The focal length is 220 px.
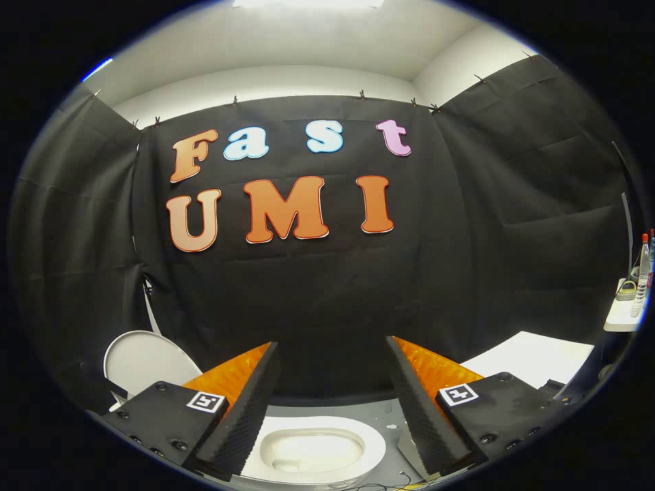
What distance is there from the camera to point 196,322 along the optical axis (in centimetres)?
97.8

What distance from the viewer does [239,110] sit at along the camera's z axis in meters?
1.06

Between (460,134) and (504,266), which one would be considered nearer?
(504,266)

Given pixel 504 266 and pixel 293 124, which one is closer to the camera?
pixel 504 266

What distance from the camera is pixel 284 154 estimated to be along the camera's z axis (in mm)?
1036

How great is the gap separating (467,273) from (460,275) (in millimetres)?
55

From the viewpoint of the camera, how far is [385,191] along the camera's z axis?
3.512ft

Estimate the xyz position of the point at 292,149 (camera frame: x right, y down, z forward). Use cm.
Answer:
(-18.1, -56.8, 104.7)

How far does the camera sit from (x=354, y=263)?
1019 mm

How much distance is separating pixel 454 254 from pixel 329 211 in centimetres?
70.8

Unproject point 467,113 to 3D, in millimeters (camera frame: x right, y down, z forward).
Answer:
(895, -995, 974)

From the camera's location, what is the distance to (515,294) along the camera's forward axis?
0.80m

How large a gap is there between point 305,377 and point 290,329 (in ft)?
1.21

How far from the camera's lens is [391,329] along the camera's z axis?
1030 mm

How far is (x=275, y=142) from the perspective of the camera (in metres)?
1.04

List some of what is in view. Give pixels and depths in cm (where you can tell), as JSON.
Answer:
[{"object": "booth wall", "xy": [324, 293], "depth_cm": 99.9}, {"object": "toilet lid", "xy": [143, 361]}, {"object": "flat sheet", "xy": [532, 358]}, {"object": "small shelf", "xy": [621, 317]}, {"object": "toilet bowl", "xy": [314, 450]}]

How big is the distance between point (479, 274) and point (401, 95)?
1619 millimetres
